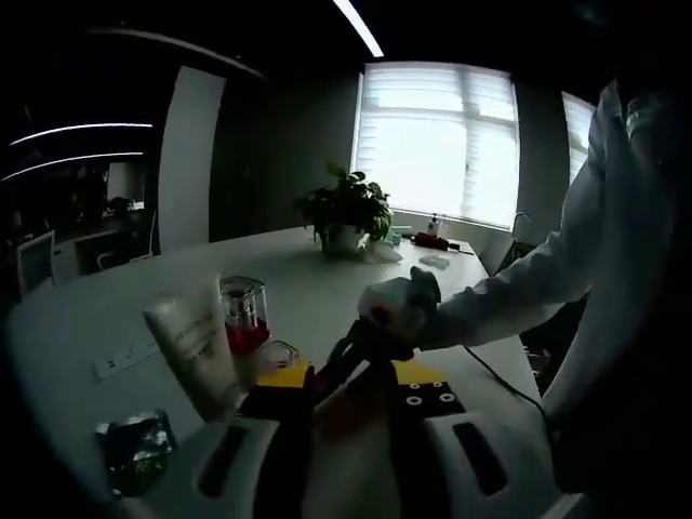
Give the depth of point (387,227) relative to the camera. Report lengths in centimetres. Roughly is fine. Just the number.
94
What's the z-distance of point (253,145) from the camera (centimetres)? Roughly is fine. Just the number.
261
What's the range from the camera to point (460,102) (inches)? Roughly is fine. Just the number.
69
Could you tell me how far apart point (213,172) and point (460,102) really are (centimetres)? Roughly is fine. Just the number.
294
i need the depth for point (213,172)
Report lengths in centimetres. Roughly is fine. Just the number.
230
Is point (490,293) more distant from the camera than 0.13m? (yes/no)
yes
